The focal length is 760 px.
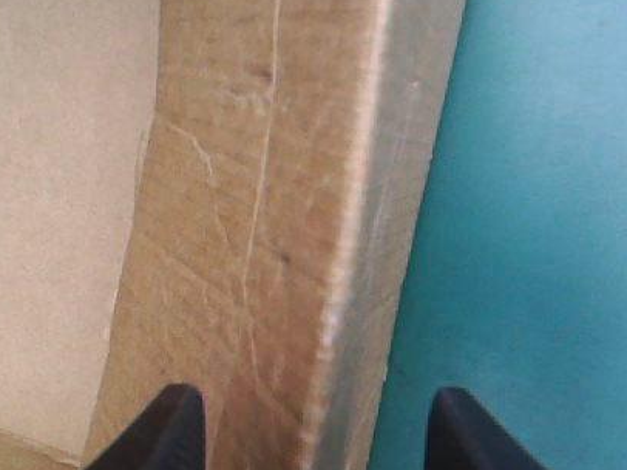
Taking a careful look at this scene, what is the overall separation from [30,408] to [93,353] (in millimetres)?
31

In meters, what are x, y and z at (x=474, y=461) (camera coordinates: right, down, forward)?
(0.020, 0.028, 0.095)

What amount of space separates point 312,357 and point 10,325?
0.16 m

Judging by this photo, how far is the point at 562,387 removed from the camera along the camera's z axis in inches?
8.06

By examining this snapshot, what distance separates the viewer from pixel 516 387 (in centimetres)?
20.8

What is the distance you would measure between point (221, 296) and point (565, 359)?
0.10 m

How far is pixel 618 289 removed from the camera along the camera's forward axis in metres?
0.20

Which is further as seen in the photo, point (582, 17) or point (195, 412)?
point (582, 17)

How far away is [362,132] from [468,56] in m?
0.10

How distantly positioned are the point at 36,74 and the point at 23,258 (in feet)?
0.19

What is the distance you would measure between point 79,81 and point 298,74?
0.13 metres

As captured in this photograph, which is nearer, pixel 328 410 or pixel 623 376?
pixel 328 410

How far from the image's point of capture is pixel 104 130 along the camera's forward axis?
233mm

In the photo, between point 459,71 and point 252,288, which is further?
point 459,71

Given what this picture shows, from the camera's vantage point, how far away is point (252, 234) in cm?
14.3

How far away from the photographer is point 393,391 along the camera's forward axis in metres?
0.22

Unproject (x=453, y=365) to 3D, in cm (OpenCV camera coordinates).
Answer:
(3.9, 3.6, 21.3)

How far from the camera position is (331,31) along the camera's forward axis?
0.12 metres

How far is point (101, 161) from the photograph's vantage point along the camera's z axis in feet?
0.77

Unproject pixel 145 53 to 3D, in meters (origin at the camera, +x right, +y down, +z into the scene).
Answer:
(-0.050, -0.054, 0.227)

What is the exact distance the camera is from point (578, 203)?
199mm
